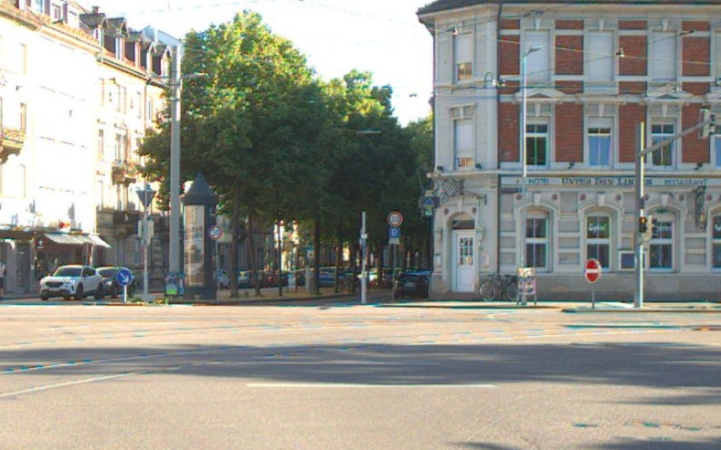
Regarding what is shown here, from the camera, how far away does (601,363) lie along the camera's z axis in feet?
68.8

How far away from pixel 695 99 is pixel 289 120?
62.9 ft

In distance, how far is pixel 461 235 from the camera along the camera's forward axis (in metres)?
60.3

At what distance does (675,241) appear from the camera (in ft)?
197

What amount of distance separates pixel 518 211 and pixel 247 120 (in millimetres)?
13894

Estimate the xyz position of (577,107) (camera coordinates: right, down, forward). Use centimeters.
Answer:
(840, -438, 5944)

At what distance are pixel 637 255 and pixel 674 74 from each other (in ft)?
29.8

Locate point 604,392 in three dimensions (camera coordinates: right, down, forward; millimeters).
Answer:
(2692, 1777, 16805)

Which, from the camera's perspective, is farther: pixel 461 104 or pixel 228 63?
pixel 228 63

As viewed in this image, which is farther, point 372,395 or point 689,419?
point 372,395

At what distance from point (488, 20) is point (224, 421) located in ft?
155

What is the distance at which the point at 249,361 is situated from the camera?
19.7 metres

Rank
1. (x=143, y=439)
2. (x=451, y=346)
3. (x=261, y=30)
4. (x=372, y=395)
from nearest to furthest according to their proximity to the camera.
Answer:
(x=143, y=439) < (x=372, y=395) < (x=451, y=346) < (x=261, y=30)

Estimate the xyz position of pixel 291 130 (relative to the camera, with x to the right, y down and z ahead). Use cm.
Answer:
(-325, -425, 6978)

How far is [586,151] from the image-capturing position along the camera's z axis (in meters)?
59.4

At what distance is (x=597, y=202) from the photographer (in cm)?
5929

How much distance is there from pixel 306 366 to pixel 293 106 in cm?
4987

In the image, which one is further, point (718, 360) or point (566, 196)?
point (566, 196)

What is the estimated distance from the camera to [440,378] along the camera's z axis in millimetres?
18128

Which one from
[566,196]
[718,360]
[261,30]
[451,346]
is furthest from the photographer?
[261,30]

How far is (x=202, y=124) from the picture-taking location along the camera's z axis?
219 ft

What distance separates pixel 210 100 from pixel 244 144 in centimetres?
262

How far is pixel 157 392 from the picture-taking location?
1563 cm
